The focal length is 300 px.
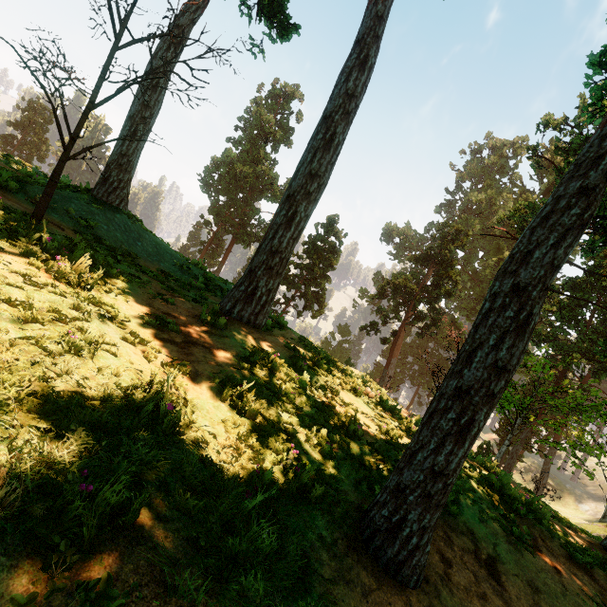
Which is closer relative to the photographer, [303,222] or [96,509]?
[96,509]

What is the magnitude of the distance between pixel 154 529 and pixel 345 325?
59.3 m

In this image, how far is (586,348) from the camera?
28891 mm

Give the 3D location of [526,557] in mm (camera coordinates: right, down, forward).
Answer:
(4042, 4591, 5492)

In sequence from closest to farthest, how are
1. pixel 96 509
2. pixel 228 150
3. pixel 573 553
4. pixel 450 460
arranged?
pixel 96 509, pixel 450 460, pixel 573 553, pixel 228 150

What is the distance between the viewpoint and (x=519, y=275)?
3.71m

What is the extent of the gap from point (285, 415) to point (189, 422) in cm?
229

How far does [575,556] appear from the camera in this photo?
6.13 m

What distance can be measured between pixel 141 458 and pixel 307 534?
2064mm

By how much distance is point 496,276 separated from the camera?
13.0 feet

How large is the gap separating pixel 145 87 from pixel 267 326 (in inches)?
351

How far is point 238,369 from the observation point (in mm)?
6137

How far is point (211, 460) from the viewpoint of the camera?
338 cm

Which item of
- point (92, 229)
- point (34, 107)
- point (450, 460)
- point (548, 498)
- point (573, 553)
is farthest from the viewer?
point (548, 498)

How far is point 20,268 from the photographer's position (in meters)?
4.33

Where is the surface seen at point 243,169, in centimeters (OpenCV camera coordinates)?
(-866, -1929, 4362)

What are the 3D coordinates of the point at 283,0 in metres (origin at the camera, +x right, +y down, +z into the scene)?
(-0.90, -13.35, 13.38)

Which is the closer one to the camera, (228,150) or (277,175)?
(228,150)

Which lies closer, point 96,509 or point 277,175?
point 96,509

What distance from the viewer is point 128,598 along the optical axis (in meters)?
1.71

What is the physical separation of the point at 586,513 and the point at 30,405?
299 feet

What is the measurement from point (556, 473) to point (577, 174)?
96.0 meters

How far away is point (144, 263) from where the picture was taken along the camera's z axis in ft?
33.2
